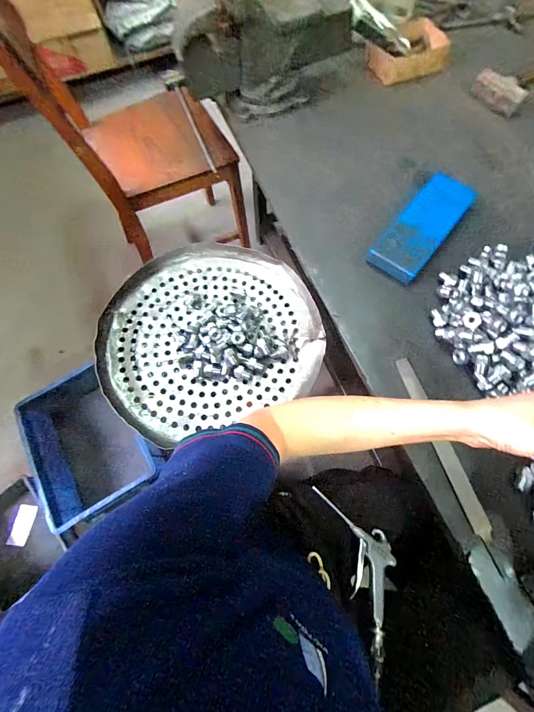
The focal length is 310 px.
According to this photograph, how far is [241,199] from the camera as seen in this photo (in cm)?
101.3

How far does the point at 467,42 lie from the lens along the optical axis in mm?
853

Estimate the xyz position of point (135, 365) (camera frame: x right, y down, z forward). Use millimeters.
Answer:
(-231, 16, 554)

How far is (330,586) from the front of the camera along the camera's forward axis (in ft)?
1.566

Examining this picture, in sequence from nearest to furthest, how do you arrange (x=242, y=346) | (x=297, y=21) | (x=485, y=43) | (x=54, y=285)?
(x=242, y=346) → (x=297, y=21) → (x=485, y=43) → (x=54, y=285)

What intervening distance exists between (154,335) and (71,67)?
167.6 centimetres

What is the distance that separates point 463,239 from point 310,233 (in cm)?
29.3

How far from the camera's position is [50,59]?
132.0cm

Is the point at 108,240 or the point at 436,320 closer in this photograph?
the point at 436,320

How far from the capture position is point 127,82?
175.2 centimetres

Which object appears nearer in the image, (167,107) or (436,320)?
(436,320)

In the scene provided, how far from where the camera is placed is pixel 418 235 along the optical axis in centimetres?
56.3

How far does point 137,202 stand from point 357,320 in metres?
0.776

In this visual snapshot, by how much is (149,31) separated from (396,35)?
63.78 inches

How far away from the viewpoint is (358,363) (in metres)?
0.511

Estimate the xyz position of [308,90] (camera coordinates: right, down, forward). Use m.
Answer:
(0.095, -0.614, 0.725)

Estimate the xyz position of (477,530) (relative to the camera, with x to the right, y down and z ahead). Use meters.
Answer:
(0.279, 0.231, 0.416)

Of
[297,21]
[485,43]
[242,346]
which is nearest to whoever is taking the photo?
[242,346]

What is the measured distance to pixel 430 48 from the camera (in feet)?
2.487

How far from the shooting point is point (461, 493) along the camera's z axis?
432 millimetres

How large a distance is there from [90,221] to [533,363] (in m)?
1.548

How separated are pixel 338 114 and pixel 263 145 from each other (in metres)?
0.199

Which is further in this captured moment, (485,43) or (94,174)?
(485,43)
